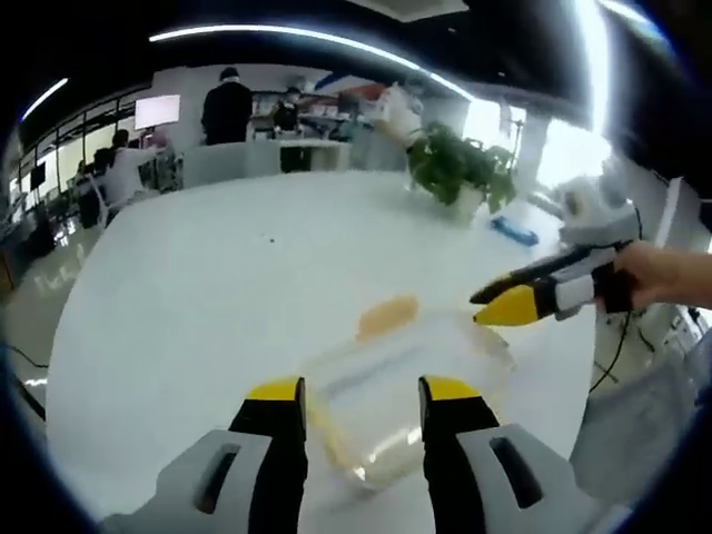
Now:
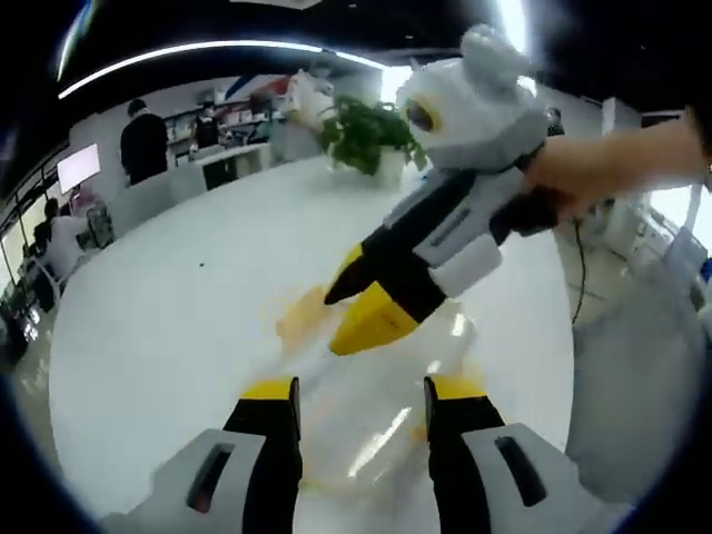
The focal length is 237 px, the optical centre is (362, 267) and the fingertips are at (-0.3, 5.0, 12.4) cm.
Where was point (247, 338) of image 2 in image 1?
[301, 327]
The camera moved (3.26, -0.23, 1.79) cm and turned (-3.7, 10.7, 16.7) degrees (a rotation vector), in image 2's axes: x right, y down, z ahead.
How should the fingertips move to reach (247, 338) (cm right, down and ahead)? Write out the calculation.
Same point in image 1: (301, 327)
Lens distortion: too large to triangulate
Depth ≈ 25.5 cm
Right of the camera ≈ -14.1 cm
Down from the camera ≈ 8.7 cm
Offset = (right, down, depth) − fingertips = (-14.1, 8.7, 25.5) − (-0.3, 5.0, 12.4) = (-13.8, 3.7, 13.1) cm
Between the fingers? no
